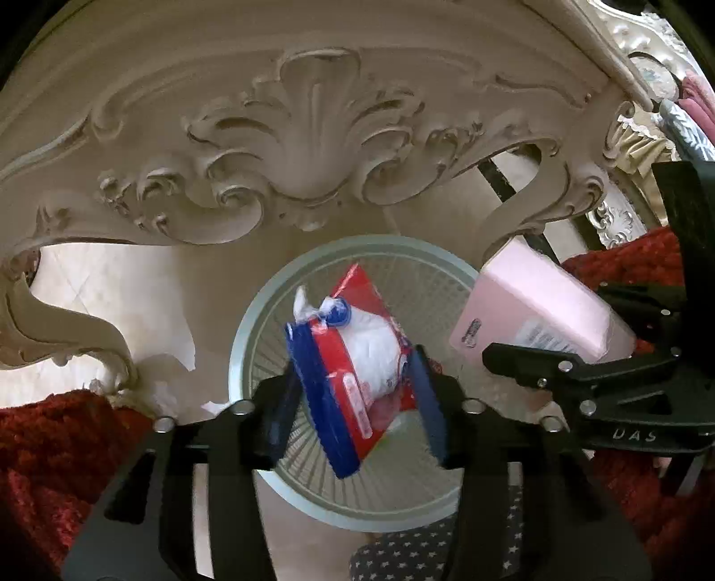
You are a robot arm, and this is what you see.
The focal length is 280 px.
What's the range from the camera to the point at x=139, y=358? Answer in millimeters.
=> 350 mm.
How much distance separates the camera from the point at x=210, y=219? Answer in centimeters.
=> 15.3 cm.
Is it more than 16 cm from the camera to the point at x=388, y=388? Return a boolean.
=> False
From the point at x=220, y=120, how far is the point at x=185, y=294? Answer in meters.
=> 0.398 m.
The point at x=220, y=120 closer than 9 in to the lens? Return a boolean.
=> True
